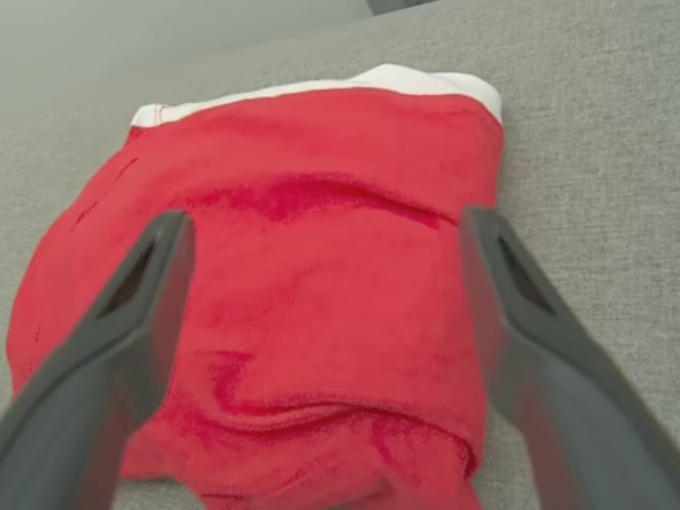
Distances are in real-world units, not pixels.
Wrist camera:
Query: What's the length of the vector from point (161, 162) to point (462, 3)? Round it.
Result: 8in
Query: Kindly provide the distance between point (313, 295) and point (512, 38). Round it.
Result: 7in
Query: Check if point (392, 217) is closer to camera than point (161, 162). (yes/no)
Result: yes
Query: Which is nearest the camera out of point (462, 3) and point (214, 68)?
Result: point (462, 3)
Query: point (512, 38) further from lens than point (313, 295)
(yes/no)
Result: yes
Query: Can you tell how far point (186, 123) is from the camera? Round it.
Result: 11in
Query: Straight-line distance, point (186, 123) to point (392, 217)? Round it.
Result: 4in
